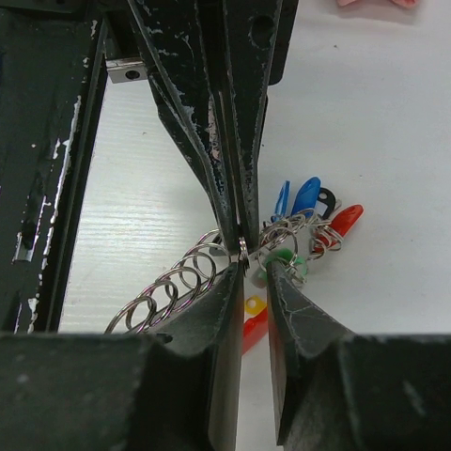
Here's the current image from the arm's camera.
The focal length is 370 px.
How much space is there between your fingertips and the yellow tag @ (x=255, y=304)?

0.087 m.

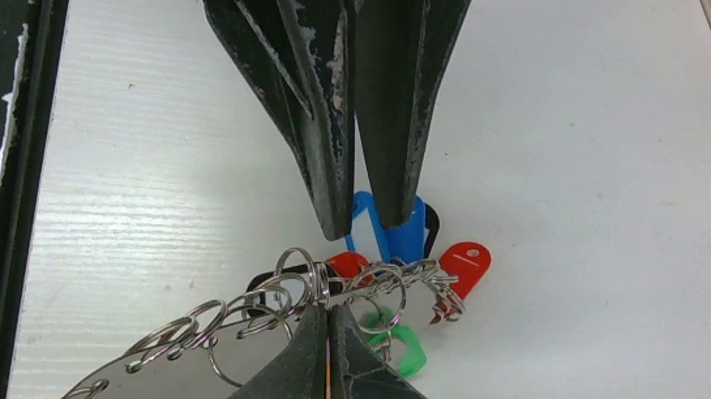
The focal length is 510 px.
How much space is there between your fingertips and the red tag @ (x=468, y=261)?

0.120 m.

